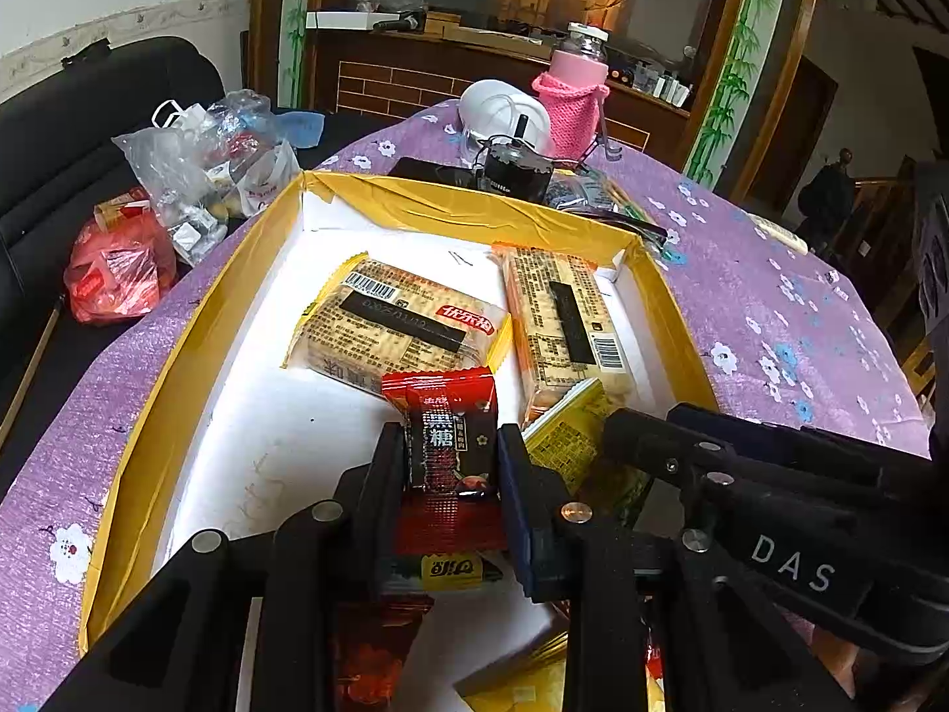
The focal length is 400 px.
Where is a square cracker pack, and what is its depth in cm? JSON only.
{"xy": [399, 323], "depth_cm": 18.5}
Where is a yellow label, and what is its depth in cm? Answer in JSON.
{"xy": [452, 570], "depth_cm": 10.4}
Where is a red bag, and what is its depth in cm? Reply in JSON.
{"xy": [117, 271], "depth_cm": 51.9}
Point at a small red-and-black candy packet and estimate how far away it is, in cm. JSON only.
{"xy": [452, 442], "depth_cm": 11.2}
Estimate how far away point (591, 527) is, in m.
0.071
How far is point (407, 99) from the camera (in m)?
1.071
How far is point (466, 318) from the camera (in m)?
0.196
